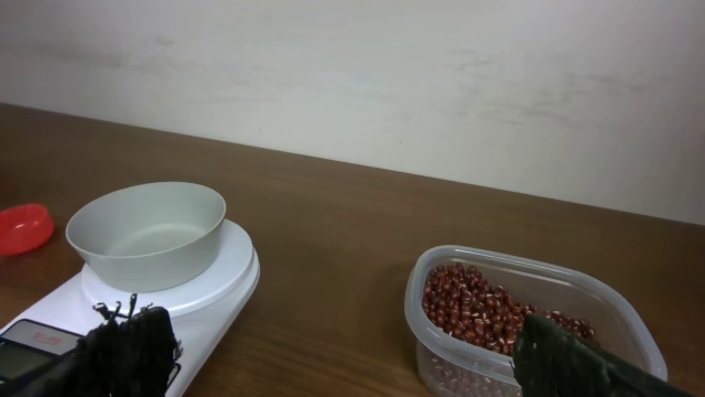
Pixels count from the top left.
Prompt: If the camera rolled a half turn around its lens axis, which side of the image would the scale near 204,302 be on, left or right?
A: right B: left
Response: A

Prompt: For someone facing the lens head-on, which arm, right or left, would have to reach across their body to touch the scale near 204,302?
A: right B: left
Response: B

